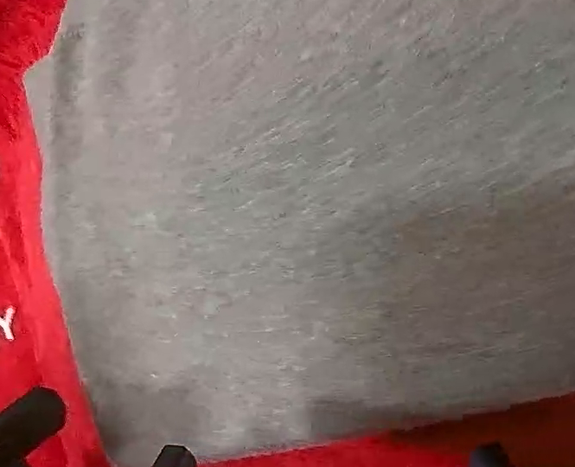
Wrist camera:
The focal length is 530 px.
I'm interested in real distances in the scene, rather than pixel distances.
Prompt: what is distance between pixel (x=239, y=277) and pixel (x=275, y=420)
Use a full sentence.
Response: Pixel (x=239, y=277) and pixel (x=275, y=420) sit about 4.7 cm from each other.

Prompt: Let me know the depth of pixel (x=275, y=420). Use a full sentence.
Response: The scene depth at pixel (x=275, y=420) is 16.3 cm.

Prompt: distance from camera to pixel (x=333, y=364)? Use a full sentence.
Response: Seen from the camera, pixel (x=333, y=364) lies at a depth of 14.8 cm.

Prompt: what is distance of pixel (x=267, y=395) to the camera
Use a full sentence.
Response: In camera coordinates, pixel (x=267, y=395) has a depth of 16.4 cm.

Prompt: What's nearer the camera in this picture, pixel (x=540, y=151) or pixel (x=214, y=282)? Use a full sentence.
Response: In the depth comparison of pixel (x=540, y=151) and pixel (x=214, y=282), the closer one is pixel (x=540, y=151).

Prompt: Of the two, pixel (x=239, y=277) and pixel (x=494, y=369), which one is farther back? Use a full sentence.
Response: Seen from the camera, of pixel (x=239, y=277) and pixel (x=494, y=369) the further one is pixel (x=239, y=277).

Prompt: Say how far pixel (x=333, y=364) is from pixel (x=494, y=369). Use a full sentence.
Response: The segment joining pixel (x=333, y=364) and pixel (x=494, y=369) has a length of 4.7 cm.

